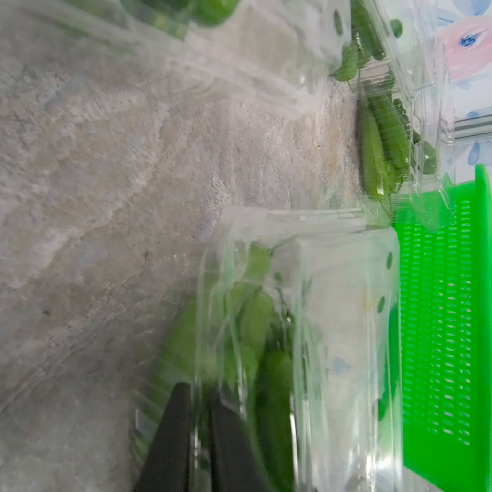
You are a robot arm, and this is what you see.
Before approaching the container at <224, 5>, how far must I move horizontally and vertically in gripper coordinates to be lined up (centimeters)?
right by 0.8cm and up by 10.0cm

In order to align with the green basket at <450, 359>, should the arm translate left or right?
right

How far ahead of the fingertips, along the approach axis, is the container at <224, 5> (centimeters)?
6.7cm

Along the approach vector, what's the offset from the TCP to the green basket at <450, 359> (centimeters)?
16.1cm

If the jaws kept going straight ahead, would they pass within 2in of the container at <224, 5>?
no

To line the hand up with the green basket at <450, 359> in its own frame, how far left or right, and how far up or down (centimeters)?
right by 25.4cm and down by 17.8cm

